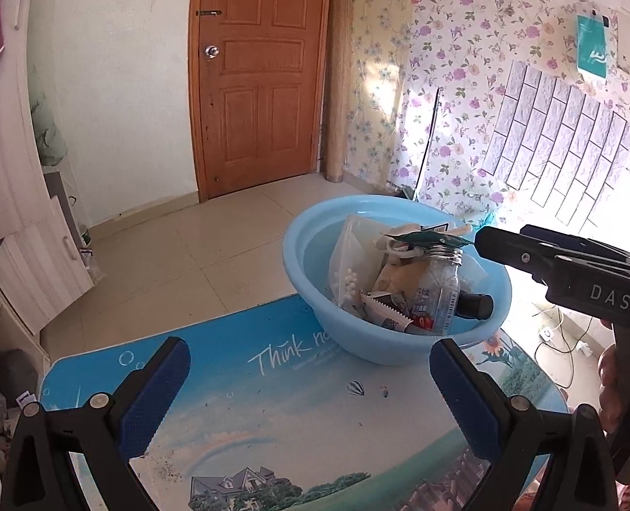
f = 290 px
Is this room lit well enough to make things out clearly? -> Yes, the room is brightly lit, with a patch of sunlight on the wallpaper and strong glare toward the right side.
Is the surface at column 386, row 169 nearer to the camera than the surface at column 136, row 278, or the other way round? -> The surface at column 136, row 278
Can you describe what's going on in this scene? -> A light blue plastic basin holding a clear bottle, packets and other odds and ends sits on a table with a printed landscape design. Dark gripper jaws reach in from the bottom, and another black device with part of a hand beside it is at the right. Behind the table are a tiled floor, a closed wooden door and a wall with floral wallpaper.
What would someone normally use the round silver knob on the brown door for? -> It is normally used to open and close the door.
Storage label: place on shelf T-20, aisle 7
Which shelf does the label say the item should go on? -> The label says it should go on shelf T-20.
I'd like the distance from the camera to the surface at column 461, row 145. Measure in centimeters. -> 121.3 cm
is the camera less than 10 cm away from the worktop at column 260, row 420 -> No
